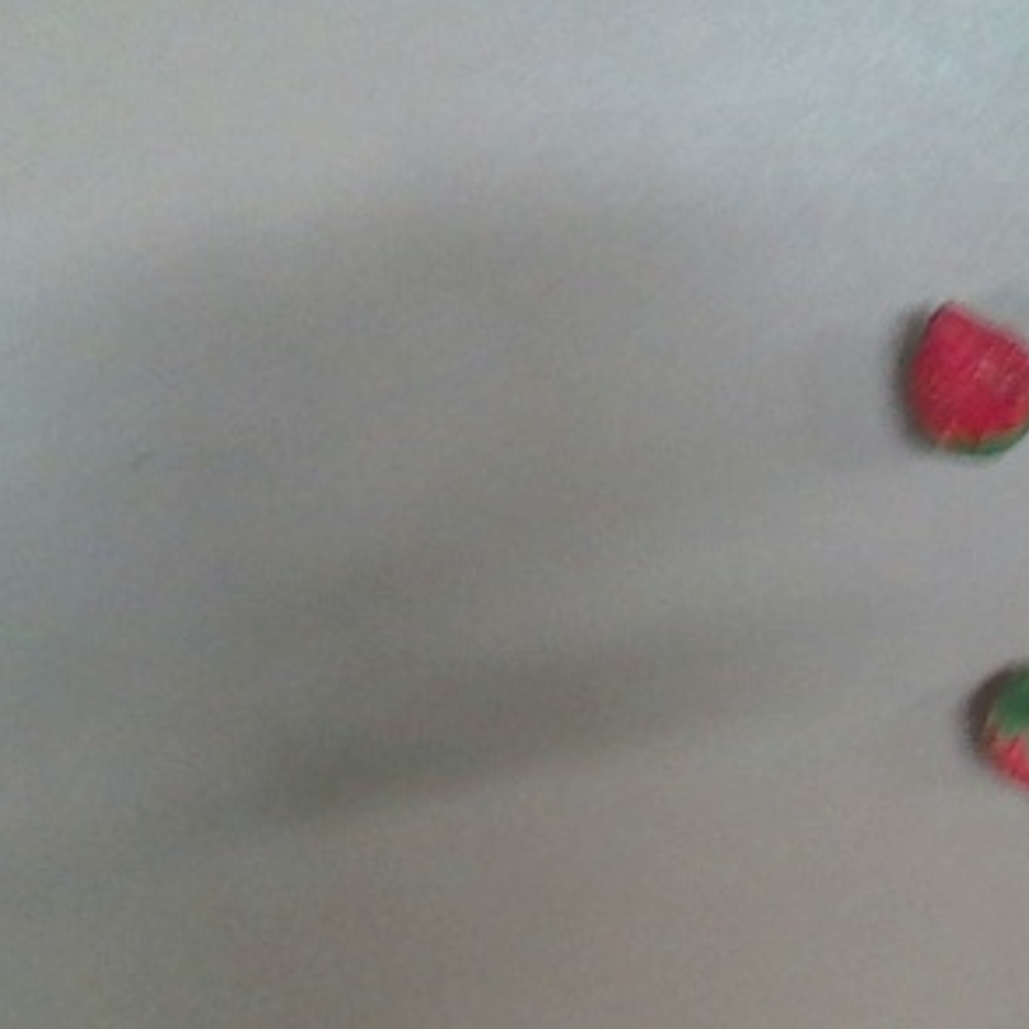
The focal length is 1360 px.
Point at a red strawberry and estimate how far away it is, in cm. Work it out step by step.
Position in the image: (978, 376)
Edges: (943, 445), (1002, 326)
Apparent size = √((1002 − 943)² + (445 − 326)²) = 133 px
Physical size ≈ 3.2 cm
Distance = focal length × physical size ÷ apparent size = 1360 × 3.2 ÷ 133 = 32.7 cm
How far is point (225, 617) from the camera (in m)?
0.375
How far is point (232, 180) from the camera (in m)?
0.338
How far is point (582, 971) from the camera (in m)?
0.412
